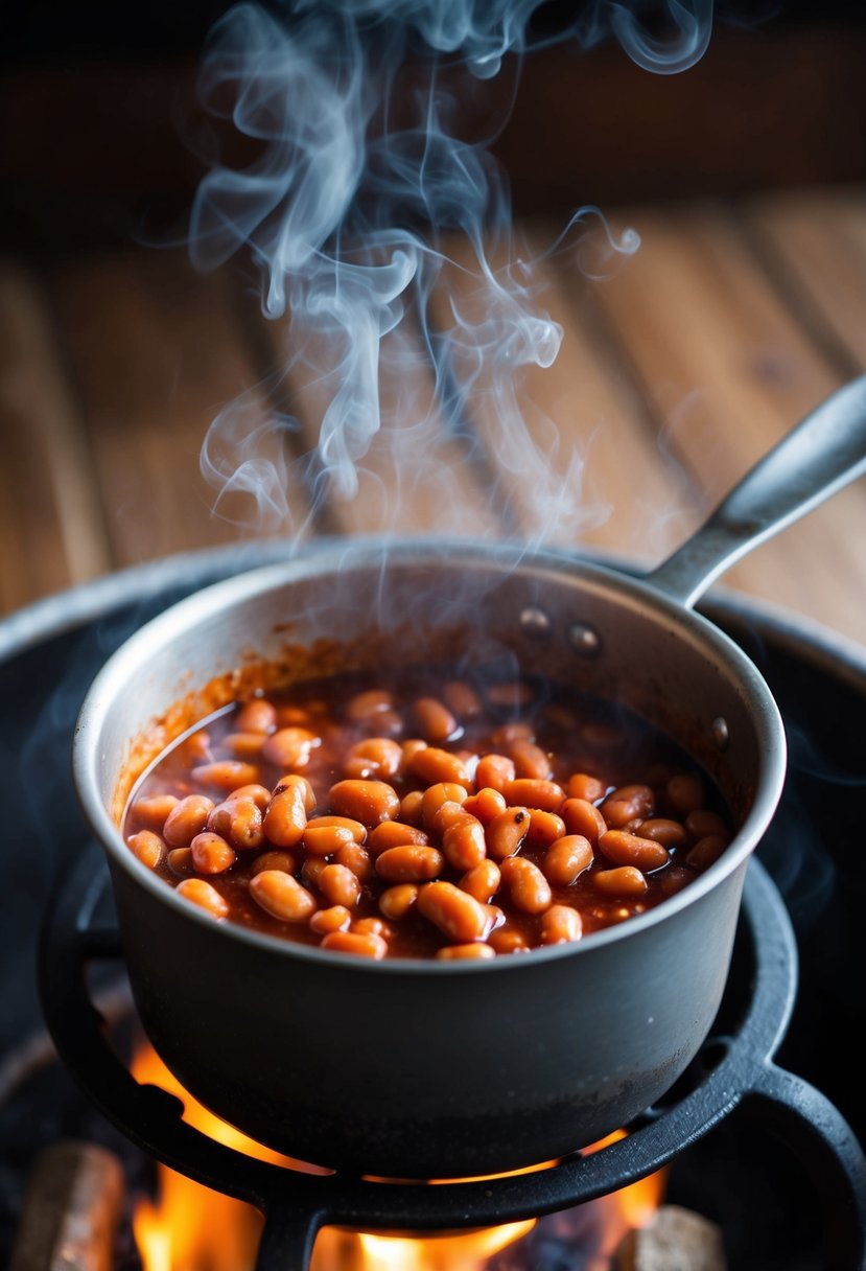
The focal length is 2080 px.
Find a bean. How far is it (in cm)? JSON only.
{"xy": [453, 913], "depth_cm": 41.0}
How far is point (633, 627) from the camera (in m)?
0.473
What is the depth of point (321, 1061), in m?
0.391
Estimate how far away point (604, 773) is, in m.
0.474
